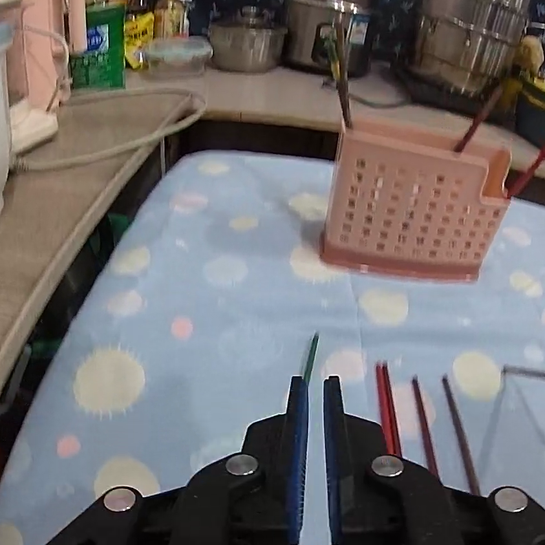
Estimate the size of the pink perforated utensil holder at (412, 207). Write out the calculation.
True size ≈ 15.8 cm
Opposite edges: (405, 277), (431, 130)
Apparent size = sqrt((431 - 405)^2 + (277 - 130)^2) = 149 px
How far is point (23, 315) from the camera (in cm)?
23.2
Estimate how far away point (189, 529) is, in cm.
5.7
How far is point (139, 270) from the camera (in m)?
0.370
